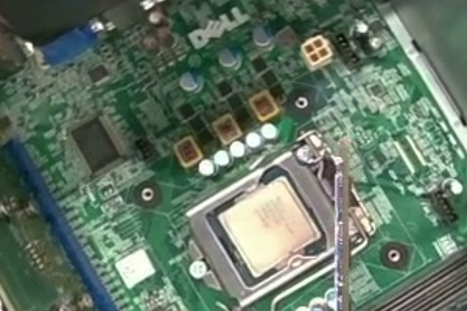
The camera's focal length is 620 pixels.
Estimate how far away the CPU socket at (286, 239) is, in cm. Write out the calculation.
True span: about 4.8 cm
Edge pixels: (246, 176), (309, 274)
Span in pixels = sqrt((309 - 246)^2 + (274 - 176)^2) = 117 px
Distance from the camera = focal length * true span / span in pixels = 620 * 4.8 / 117 = 25.4 cm
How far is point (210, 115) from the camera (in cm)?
26.1
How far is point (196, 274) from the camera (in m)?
0.253
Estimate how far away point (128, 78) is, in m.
0.262
